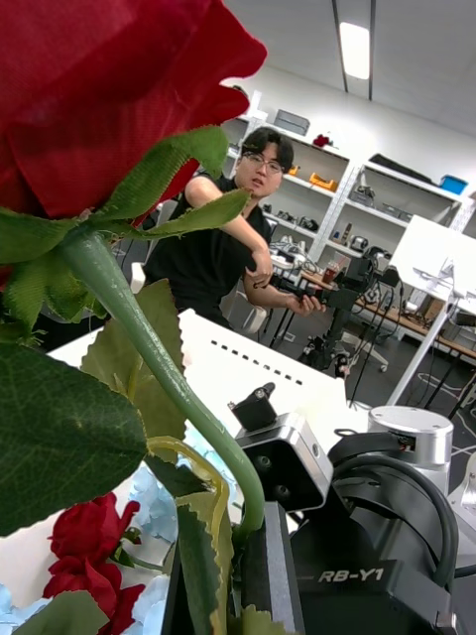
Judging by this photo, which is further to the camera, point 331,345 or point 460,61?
point 460,61

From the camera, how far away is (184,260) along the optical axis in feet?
4.930

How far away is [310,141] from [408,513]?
5735mm

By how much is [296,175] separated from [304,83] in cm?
125.0

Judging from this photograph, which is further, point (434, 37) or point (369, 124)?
point (369, 124)

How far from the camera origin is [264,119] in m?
5.438

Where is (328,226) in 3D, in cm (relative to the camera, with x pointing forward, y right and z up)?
(545.2, 130.3, 127.8)

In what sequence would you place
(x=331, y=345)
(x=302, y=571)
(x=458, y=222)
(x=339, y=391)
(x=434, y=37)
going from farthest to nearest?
(x=458, y=222)
(x=434, y=37)
(x=331, y=345)
(x=339, y=391)
(x=302, y=571)

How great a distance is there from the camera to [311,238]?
5586mm

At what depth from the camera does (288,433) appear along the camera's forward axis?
183 mm

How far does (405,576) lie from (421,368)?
4792 mm

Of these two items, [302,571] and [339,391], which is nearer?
[302,571]

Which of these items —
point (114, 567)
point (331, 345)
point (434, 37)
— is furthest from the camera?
point (434, 37)

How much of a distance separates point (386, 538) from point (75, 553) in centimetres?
33.7

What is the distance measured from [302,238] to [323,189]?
73.2 centimetres

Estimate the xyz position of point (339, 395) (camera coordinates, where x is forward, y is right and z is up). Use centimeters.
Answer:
(75.3, 20.1, -15.1)

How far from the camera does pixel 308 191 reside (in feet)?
18.199

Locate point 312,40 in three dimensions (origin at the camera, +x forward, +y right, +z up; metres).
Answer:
(4.256, 0.852, 3.075)

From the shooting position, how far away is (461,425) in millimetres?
3333

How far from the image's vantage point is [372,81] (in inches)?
182.33

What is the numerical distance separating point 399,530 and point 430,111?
5.796 m

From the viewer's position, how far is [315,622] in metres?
0.163

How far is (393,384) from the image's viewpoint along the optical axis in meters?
3.644
